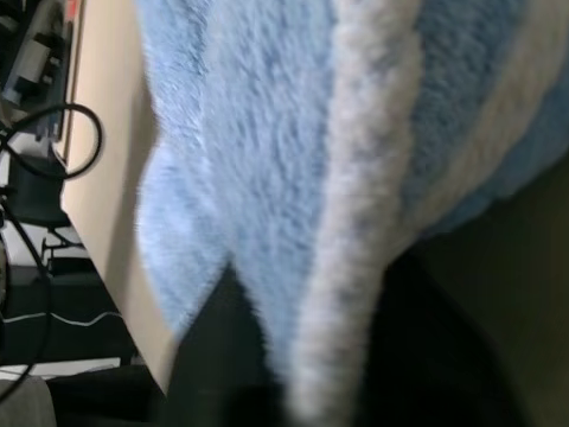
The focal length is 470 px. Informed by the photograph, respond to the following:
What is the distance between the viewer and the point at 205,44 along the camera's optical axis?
0.07 m

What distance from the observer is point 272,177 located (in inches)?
2.28

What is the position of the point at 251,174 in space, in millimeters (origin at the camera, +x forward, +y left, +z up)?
(60, 4, 5)

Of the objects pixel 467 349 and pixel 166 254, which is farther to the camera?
pixel 166 254

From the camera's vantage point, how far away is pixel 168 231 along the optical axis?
11.2cm

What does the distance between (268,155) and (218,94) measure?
0.01 metres

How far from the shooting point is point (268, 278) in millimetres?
59

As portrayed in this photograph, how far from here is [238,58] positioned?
0.06m

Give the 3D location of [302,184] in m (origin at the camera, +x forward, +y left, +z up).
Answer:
(0.056, -0.002, 0.003)

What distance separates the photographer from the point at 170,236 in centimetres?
11.2

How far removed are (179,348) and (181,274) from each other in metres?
0.05

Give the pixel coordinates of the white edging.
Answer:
(351,286)

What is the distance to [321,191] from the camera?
0.05 m

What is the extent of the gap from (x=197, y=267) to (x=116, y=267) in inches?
9.93

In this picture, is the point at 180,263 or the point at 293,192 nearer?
the point at 293,192

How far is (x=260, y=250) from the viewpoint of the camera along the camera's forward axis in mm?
60

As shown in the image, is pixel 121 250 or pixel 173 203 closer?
pixel 173 203

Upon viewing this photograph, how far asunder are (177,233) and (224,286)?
0.05 meters
